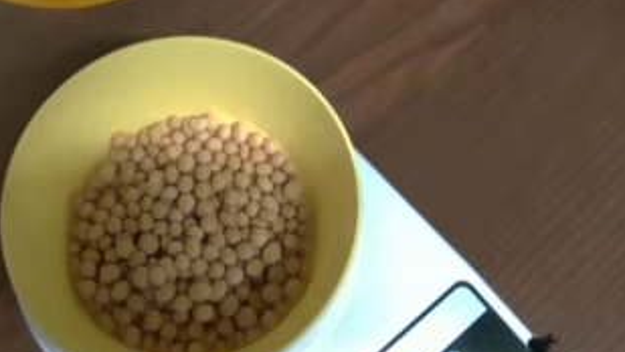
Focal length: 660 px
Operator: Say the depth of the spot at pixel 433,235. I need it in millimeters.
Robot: 278 mm
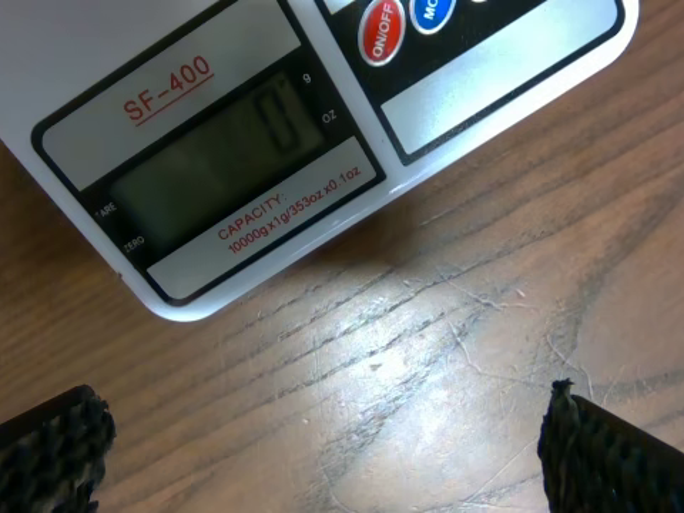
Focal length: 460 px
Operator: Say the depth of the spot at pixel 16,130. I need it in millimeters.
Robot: 105 mm
